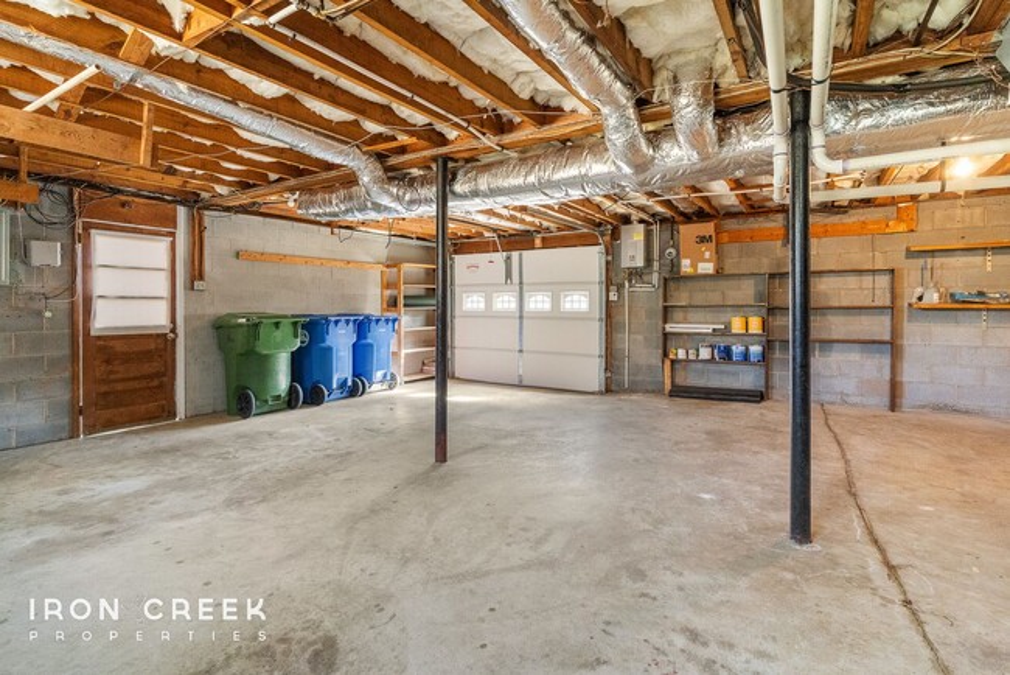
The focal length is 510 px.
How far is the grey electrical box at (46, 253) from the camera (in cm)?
420.5
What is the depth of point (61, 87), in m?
2.578
